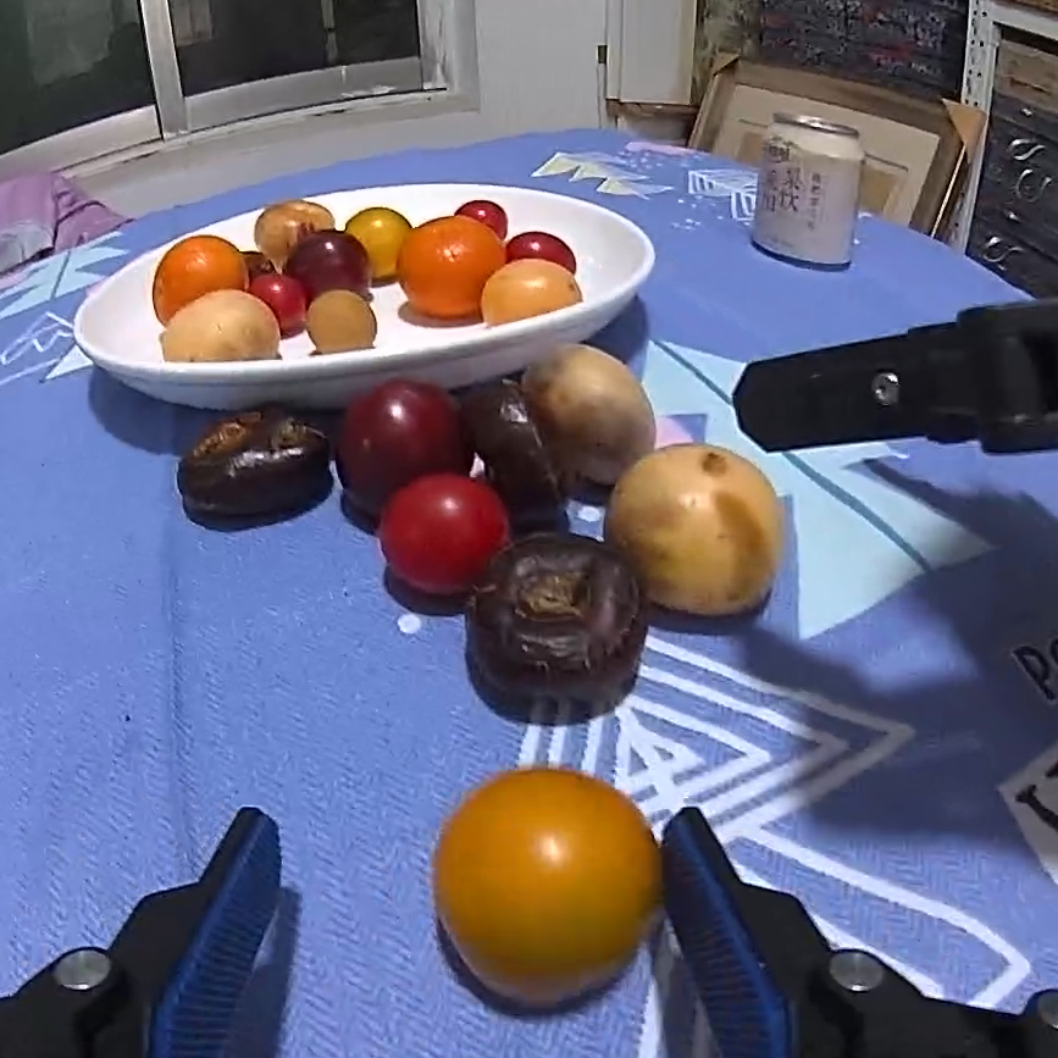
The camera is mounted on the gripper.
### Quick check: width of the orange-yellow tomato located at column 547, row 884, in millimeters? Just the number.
36

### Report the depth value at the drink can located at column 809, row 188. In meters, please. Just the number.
0.338

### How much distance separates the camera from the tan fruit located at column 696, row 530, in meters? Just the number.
0.162

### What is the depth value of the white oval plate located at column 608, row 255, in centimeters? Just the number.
31.3

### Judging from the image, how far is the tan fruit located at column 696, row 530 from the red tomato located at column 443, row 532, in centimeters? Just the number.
5.8

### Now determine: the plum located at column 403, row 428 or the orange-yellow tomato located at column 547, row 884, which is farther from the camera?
plum

